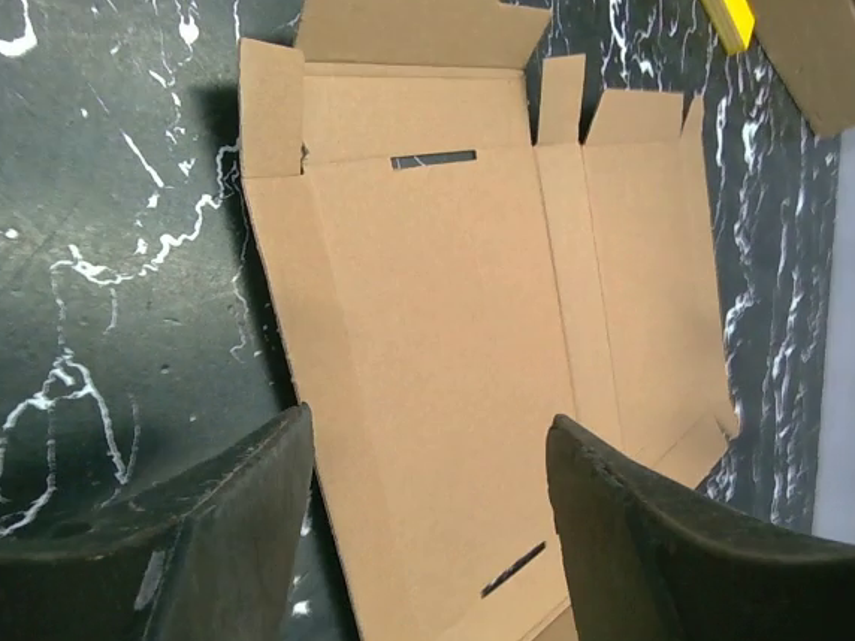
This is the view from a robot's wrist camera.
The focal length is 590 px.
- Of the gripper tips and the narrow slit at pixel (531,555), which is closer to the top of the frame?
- the gripper tips
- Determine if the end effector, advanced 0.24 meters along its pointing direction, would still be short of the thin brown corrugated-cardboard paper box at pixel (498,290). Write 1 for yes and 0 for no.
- 0
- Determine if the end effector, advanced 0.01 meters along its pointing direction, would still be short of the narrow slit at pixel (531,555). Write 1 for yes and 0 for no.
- 1
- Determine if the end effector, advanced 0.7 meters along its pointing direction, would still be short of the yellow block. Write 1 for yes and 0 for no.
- 0
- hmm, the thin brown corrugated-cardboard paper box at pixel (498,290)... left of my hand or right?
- right
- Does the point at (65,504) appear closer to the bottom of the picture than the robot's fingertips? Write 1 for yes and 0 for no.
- 1
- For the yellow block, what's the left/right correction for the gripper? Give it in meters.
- right: 0.211 meters
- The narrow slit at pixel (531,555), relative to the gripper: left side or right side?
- right
